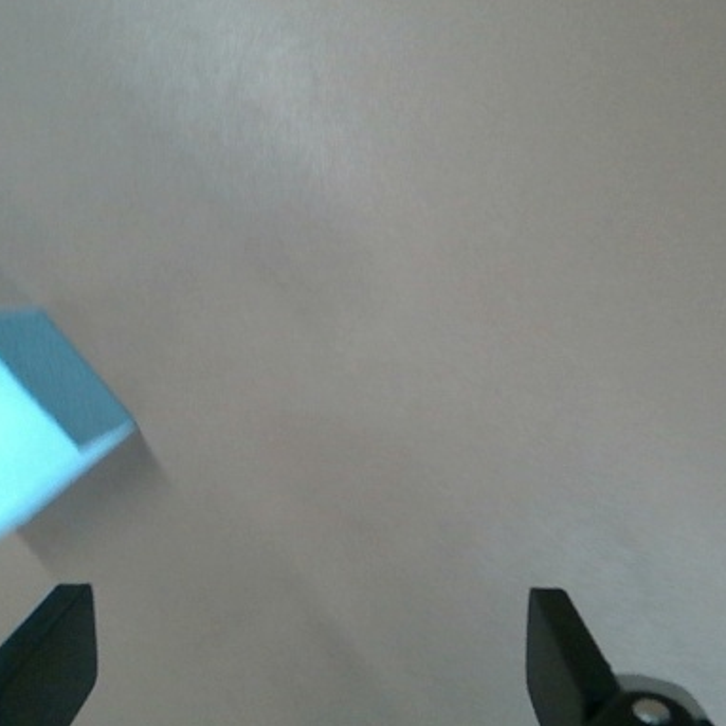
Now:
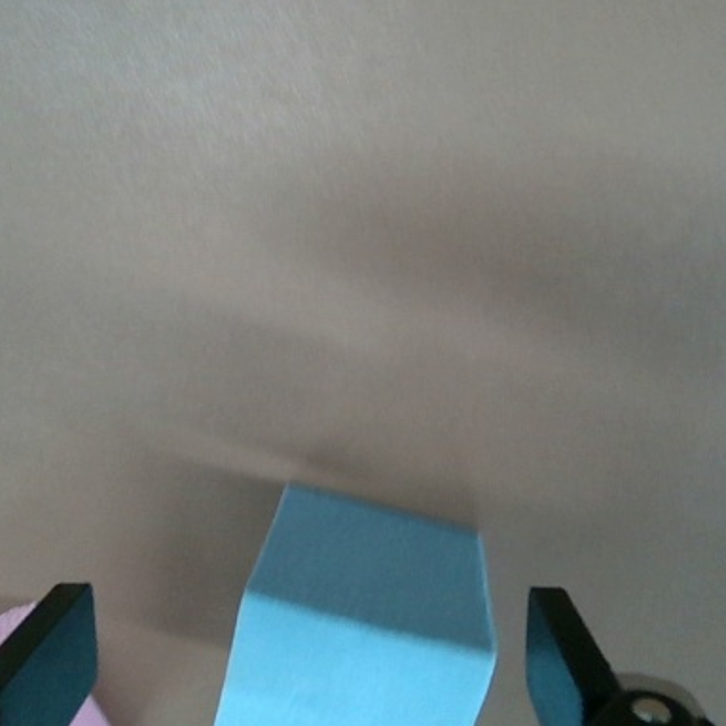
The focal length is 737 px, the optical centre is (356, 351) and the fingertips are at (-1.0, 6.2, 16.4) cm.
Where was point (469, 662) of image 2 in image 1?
[66, 443]
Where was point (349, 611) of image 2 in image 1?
[18, 371]
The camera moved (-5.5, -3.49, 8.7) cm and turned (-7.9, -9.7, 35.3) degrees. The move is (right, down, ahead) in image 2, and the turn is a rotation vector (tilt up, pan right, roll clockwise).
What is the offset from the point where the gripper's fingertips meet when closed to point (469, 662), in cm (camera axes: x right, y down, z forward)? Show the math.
Same point in image 1: (66, 443)
Lens distortion: small
Without the rotation = (66, 443) rotated by (7.9, 9.7, -35.3) degrees = (268, 450)
Disparity in y = 450 - 662 = -212 px
Pixels from centre = 450 - 351 = 99 px
Depth = (focal length * move down - pixels from centre * move ahead) / disparity = (737 * (-3.49) - 99 * 8.7) / (-212) = (-2572.13 - 861.3) / (-212) = -3433.43 / (-212) = 16.2 cm
Right of the camera = (x - centre x) * depth / focal length = (469 - 356) * 16.2 / 737 = 2.5 cm
Down from the camera = (y - centre y) * depth / focal length = (662 - 351) * 16.2 / 737 = 6.8 cm
Offset = (right, down, depth) - fingertips = (2.5, 6.8, 16.2) - (-1.0, 6.2, 16.4) = (3.5, 0.6, -0.2) cm
Between the fingers? maybe
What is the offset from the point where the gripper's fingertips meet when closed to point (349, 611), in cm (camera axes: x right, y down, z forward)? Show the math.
Same point in image 1: (18, 371)
Lens distortion: small
Without the rotation = (18, 371) rotated by (7.9, 9.7, -35.3) degrees = (194, 421)
Disparity in y = 421 - 611 = -190 px
Pixels from centre = 421 - 351 = 70 px
Depth = (focal length * move down - pixels from centre * move ahead) / disparity = (737 * (-3.49) - 70 * 8.7) / (-190) = (-2572.13 - 609) / (-190) = -3181.13 / (-190) = 16.7 cm
Right of the camera = (x - centre x) * depth / focal length = (349 - 356) * 16.7 / 737 = -0.2 cm
Down from the camera = (y - centre y) * depth / focal length = (611 - 351) * 16.7 / 737 = 5.9 cm
Offset = (right, down, depth) - fingertips = (-0.2, 5.9, 16.7) - (-1.0, 6.2, 16.4) = (0.8, -0.3, 0.3) cm
Between the fingers? yes
